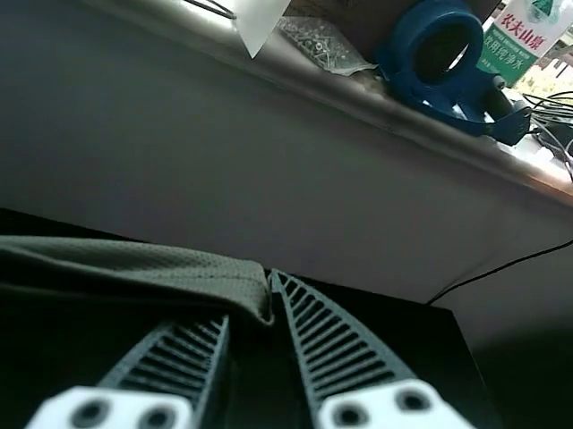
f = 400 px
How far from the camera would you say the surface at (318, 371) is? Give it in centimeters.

9.0 cm

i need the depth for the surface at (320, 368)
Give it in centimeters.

9.0 cm

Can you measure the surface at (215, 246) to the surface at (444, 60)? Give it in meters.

0.323 m

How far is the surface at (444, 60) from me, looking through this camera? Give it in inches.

14.5 in

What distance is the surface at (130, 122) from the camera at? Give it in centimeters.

38.2 cm

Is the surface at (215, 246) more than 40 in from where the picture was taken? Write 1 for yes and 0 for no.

0

